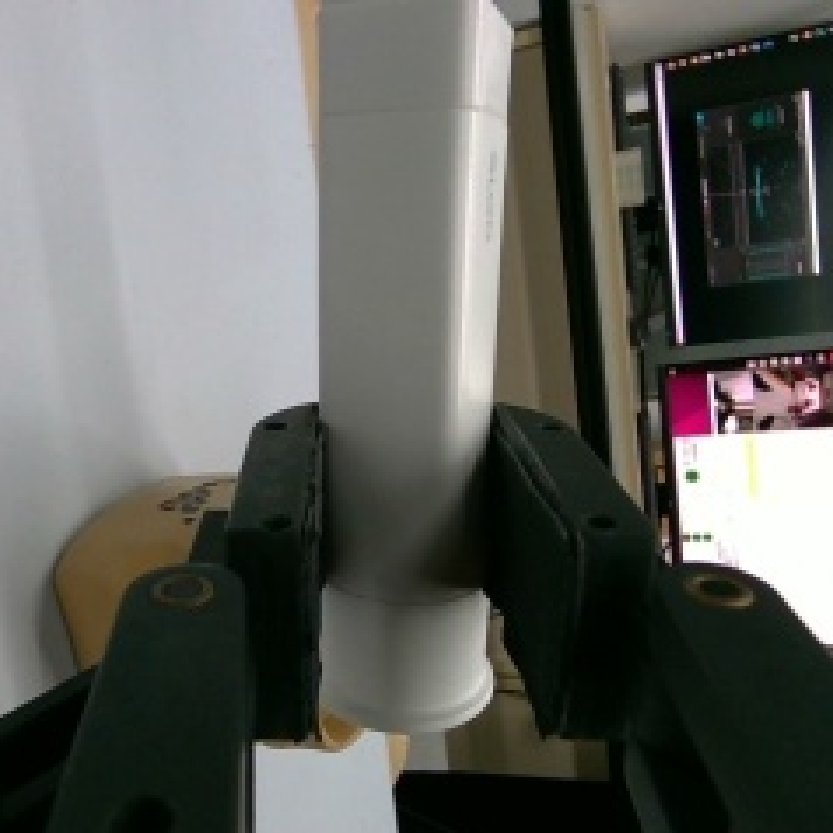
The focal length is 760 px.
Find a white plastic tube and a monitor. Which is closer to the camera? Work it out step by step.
White plastic tube: at (411, 78), depth ≈ 7.8 cm
Monitor: at (757, 411), depth ≈ 158.8 cm
Compare the depths: 7.8 < 158.8
Closer to the camera: white plastic tube
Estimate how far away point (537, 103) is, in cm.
130.0
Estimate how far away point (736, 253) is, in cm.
159.8
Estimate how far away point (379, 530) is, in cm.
9.0
